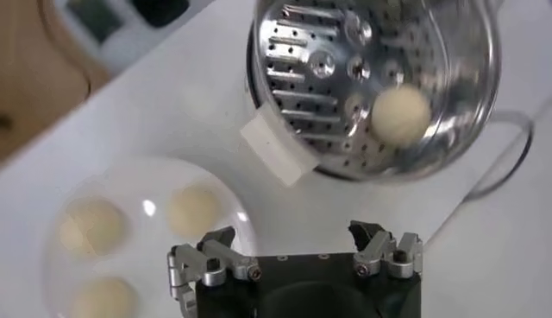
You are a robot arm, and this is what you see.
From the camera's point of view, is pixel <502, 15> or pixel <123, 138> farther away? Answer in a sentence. I'd go with pixel <502, 15>.
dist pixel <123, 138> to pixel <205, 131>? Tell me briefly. Best guess: 12.7 centimetres.
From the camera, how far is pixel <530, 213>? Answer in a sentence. I'd estimate 56.7 centimetres.
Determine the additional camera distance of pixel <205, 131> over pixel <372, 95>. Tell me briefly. 10.1 centimetres behind.
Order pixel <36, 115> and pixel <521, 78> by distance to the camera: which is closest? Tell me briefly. Looks like pixel <521, 78>.
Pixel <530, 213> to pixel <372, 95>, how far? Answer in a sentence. I get 47.1 centimetres.
